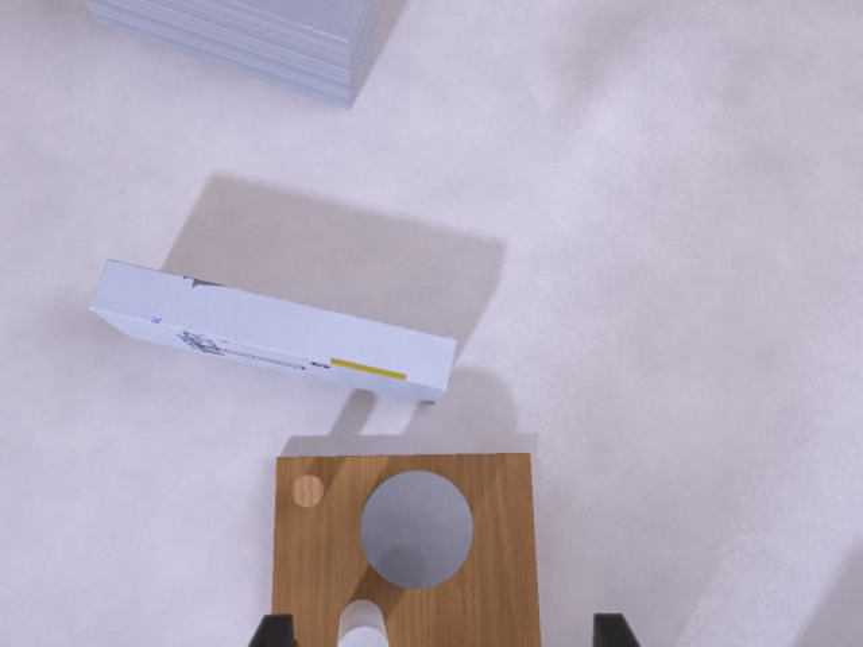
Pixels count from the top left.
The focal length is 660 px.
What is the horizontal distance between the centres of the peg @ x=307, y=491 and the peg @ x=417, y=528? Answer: 4.9 centimeters.
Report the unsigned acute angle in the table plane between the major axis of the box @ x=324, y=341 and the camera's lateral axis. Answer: 12 deg.
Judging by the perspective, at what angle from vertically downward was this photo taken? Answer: 15 deg.
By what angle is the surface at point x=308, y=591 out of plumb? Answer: 90 deg.
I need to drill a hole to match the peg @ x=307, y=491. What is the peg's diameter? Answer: 1.3 centimeters.
